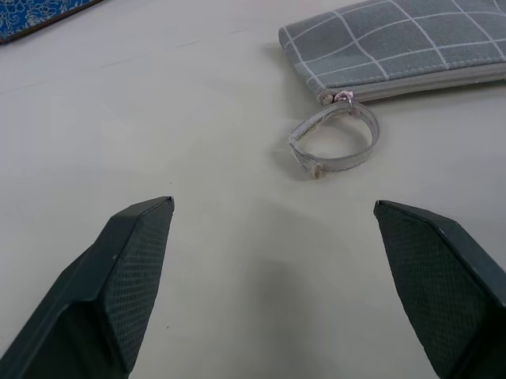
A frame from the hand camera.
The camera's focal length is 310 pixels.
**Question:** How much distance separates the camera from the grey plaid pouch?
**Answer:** It's about 19.2 centimetres away.

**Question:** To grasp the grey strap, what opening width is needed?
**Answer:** I'd say 4.9 centimetres.

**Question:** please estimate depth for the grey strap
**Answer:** The depth is 15.5 centimetres.

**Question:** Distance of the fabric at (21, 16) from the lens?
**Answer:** Looks like 34.4 centimetres.

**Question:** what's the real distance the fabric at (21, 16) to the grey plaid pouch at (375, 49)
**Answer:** ~38.2 centimetres

